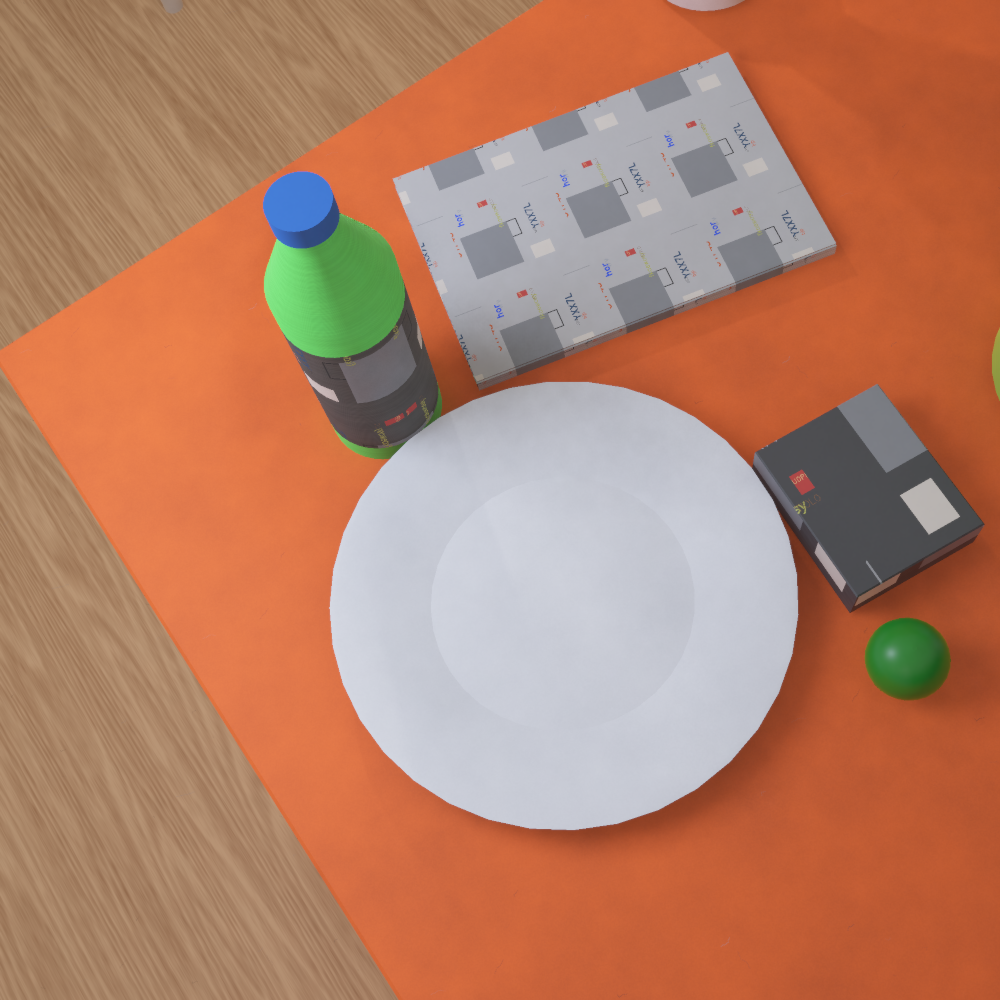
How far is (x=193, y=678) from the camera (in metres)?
1.578

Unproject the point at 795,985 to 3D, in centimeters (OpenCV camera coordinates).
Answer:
(13.6, 22.4, 61.6)

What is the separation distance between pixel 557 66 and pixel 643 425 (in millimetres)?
256

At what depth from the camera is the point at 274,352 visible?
0.769 m

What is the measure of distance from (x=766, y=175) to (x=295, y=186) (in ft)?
1.041

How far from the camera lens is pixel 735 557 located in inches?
26.86

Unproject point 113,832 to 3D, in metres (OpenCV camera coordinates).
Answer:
(-0.440, 0.378, 1.520)

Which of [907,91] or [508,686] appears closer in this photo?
[508,686]

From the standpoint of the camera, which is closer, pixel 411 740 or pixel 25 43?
pixel 411 740

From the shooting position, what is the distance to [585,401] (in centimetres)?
71.9

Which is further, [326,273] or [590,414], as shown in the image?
[590,414]

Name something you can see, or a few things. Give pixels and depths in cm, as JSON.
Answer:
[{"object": "ball", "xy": [907, 659], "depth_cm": 62.6}, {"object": "box", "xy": [865, 497], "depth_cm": 67.0}]

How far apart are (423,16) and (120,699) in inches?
40.88

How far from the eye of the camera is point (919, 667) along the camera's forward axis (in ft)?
2.052

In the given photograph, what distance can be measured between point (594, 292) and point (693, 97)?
0.468 ft

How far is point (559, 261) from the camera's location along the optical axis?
0.760 meters

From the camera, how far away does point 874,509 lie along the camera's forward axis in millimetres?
667

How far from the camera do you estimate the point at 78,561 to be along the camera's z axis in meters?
1.650
